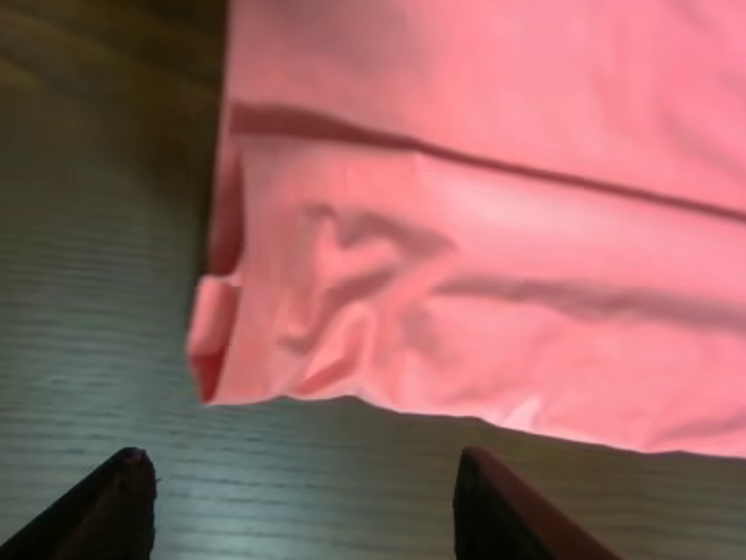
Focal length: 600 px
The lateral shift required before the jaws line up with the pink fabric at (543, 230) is 10.0 cm to the right.
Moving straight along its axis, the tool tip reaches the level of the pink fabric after 14.9 cm.
